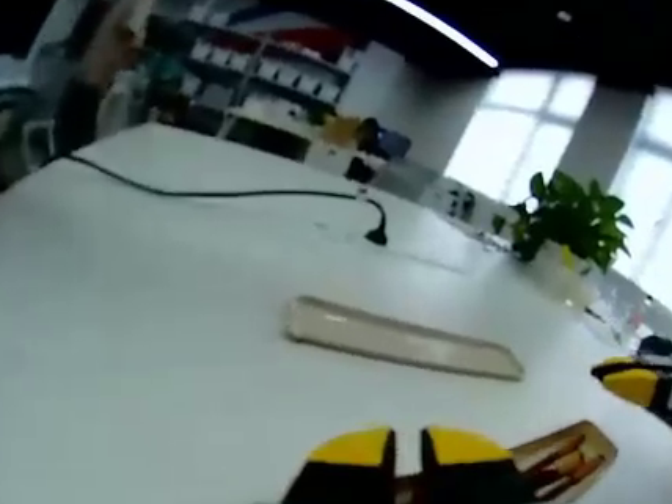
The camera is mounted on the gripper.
nearer to lens (the spot at <234, 239> / the spot at <547, 138>): the spot at <234, 239>
range to the spot at <430, 101>: 4.77 m
farther from lens, the spot at <192, 126> or the spot at <429, 18>: the spot at <192, 126>
